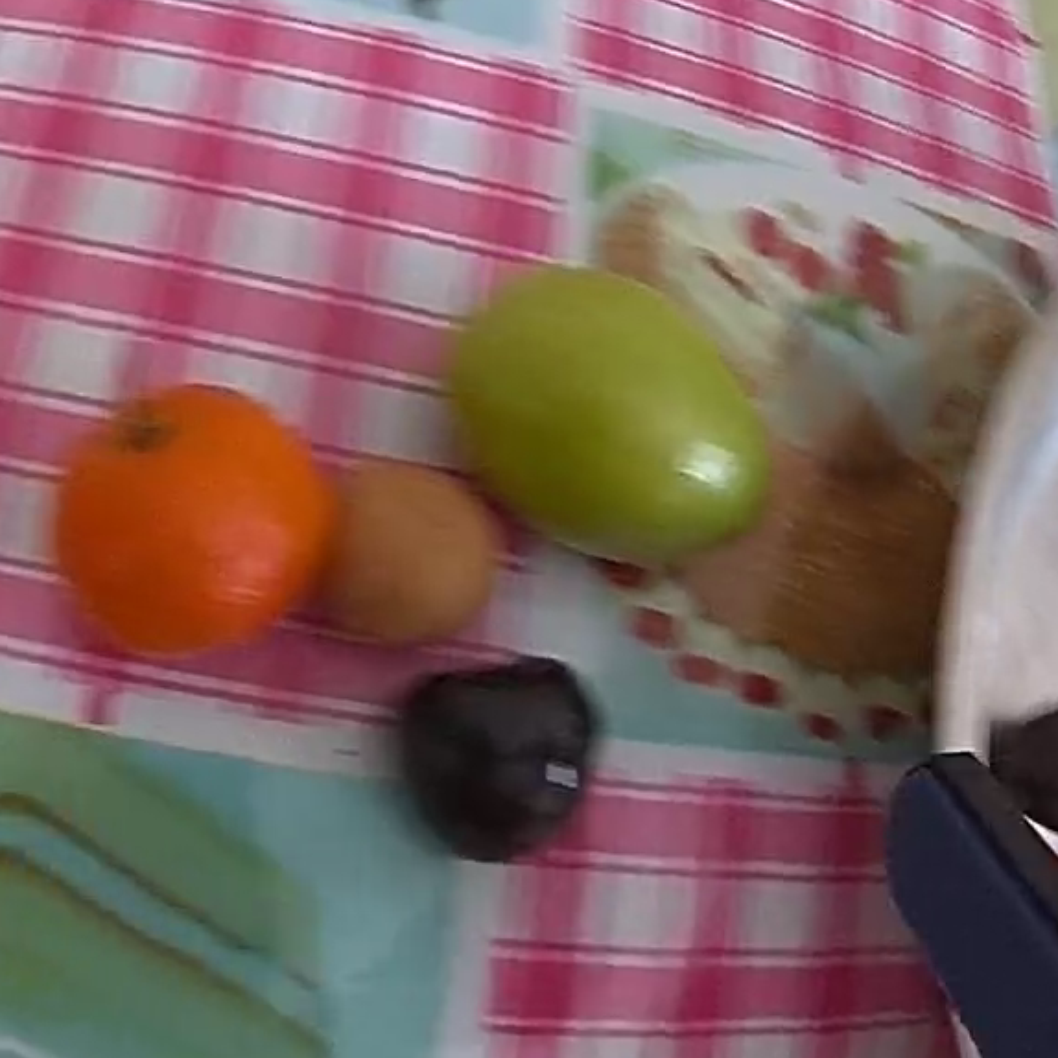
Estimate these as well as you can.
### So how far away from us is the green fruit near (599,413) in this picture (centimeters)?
15.5 centimeters

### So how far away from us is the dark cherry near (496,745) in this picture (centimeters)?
14.7 centimeters

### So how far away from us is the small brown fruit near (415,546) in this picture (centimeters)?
15.4 centimeters

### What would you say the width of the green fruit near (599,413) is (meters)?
0.048 meters

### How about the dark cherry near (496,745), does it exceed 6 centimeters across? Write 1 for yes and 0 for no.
0

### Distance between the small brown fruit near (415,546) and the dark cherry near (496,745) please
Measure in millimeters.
29 millimeters

